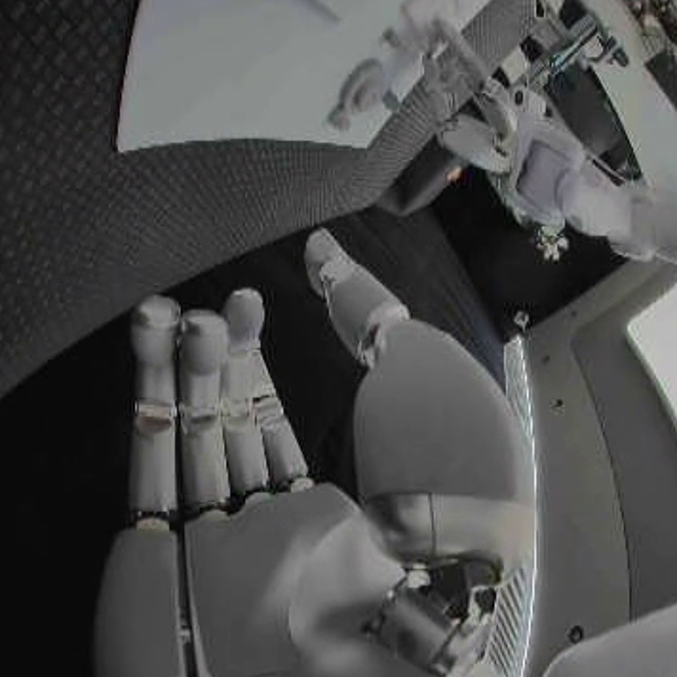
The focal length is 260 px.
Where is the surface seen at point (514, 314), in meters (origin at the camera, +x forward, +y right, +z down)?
(2.549, 1.983, -0.211)

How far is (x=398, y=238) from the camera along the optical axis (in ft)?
5.254

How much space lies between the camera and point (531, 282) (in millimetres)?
2265

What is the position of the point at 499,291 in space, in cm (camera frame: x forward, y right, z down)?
(246.1, 171.7, -39.2)

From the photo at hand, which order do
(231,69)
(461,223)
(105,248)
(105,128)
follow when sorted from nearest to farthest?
(105,128), (231,69), (105,248), (461,223)

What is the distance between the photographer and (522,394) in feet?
8.079

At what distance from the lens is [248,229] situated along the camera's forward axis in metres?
0.317

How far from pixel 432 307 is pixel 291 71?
1.704 metres

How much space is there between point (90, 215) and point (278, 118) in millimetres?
162

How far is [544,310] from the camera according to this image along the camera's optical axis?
2.372 m

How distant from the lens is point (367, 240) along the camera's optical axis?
137.6 centimetres

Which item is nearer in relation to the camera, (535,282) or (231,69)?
(231,69)

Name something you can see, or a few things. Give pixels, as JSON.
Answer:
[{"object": "board", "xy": [284, 37]}]

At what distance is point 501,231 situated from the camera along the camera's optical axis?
2.102 metres

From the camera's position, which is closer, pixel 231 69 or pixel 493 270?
pixel 231 69

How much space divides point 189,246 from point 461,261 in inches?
100.57

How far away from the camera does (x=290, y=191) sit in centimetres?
32.1

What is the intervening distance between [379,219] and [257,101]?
1448 mm
